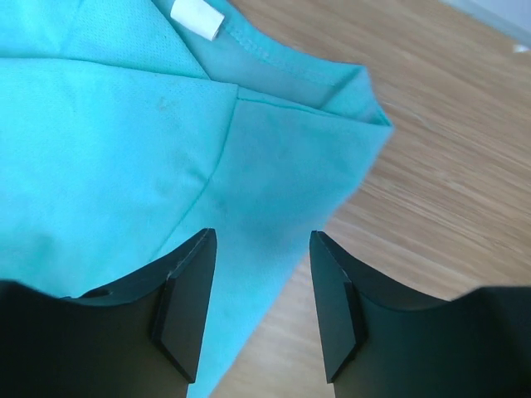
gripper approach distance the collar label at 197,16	9.5 centimeters.
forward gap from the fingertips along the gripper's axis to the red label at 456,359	Not found.
